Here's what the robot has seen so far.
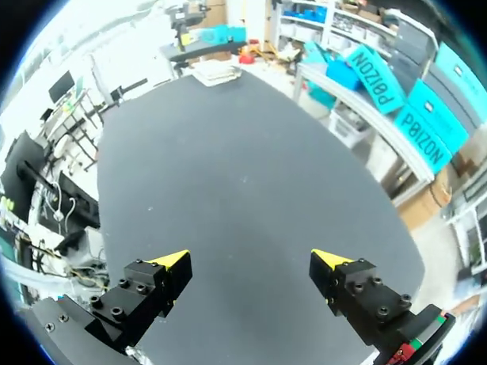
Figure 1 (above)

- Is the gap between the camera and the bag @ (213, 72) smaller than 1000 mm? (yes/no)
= yes
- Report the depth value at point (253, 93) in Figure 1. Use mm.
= 558
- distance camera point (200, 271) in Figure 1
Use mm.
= 258
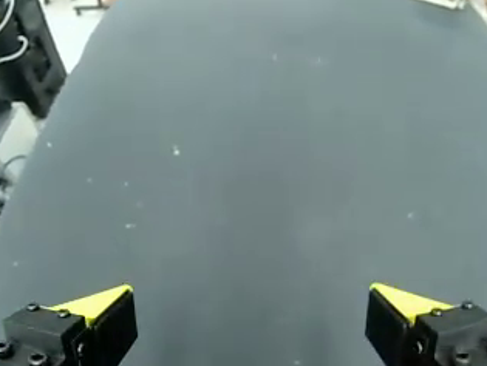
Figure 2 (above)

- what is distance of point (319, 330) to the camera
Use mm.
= 219
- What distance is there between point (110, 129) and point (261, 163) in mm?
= 150
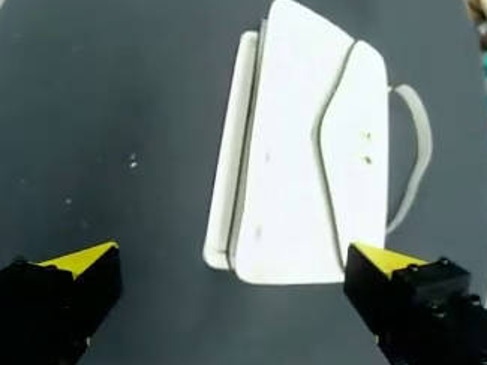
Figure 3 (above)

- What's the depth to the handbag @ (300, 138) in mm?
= 203
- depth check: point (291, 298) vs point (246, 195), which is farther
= point (291, 298)
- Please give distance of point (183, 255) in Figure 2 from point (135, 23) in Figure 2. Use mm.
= 321
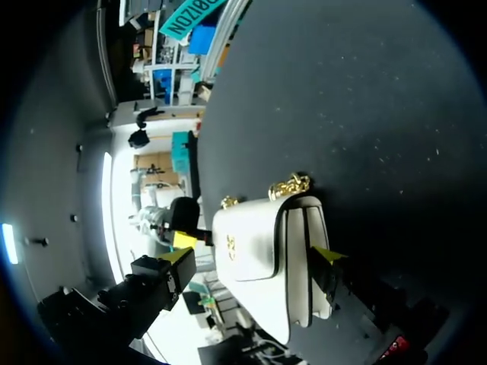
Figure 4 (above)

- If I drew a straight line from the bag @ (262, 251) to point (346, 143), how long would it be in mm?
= 103
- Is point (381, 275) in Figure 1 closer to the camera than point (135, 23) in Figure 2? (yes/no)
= yes
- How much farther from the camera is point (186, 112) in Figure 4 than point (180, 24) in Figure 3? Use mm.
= 2853
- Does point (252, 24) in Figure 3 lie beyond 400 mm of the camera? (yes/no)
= no
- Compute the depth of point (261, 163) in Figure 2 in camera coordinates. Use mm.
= 288
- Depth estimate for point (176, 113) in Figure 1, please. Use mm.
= 496
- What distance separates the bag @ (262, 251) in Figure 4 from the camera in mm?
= 118
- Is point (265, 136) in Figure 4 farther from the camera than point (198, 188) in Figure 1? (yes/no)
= no
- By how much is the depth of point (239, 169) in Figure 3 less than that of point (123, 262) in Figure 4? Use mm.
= 2012
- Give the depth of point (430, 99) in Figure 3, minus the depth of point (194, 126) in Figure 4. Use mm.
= -3009
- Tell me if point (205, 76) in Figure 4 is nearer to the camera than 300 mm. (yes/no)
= no
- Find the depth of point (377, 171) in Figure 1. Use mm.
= 1007
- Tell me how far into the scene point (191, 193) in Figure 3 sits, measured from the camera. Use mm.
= 228
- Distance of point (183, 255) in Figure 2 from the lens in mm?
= 243
